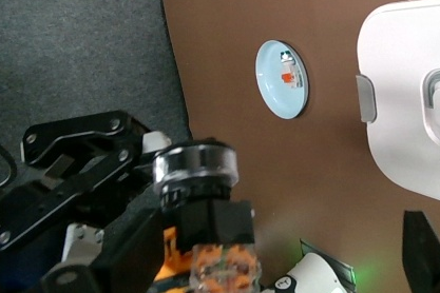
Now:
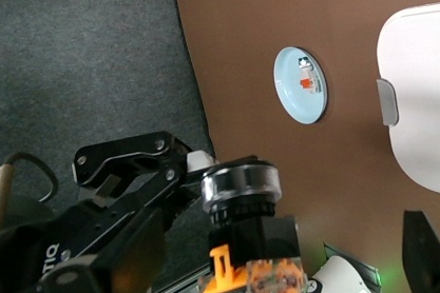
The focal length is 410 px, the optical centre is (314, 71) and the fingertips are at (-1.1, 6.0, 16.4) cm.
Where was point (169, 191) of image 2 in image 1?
[121, 172]
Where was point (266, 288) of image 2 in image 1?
[213, 274]
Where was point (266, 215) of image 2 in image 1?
[219, 198]
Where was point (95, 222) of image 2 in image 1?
[39, 203]
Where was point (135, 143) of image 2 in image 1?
[89, 122]
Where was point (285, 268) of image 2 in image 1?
[236, 254]
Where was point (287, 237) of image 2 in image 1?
[241, 223]
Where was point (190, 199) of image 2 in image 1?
[145, 183]
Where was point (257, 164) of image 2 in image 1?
[214, 145]
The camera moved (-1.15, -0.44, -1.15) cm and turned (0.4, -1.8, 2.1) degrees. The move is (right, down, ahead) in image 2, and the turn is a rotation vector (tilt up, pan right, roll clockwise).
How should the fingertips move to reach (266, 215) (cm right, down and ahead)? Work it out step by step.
Match in image 1: (219, 198)
Lens distortion: small
With the camera's turn undone = (219, 198) rotated by (-0.4, 1.8, -2.1) degrees = (237, 203)
Parallax in x = 237 - 266 = -29 px
Pixels from centre = 237 - 314 = -77 px
Depth = (focal length * move right - pixels from centre * move ahead) / parallax = (410 * (-1.15) - (-77) * (-1.15)) / (-29) = (-471.5 - 88.55) / (-29) = -560.05 / (-29) = 19.3 cm
Right of the camera = (x - centre x) * depth / focal length = (266 - 314) * 19.3 / 410 = -2.3 cm
Down from the camera = (y - centre y) * depth / focal length = (215 - 71) * 19.3 / 410 = 6.8 cm
Offset = (right, down, depth) - fingertips = (-2.3, 6.8, 19.3) - (-1.1, 6.0, 16.4) = (-1.2, 0.8, 2.9) cm
If I closed now, would that point be between the fingertips? no
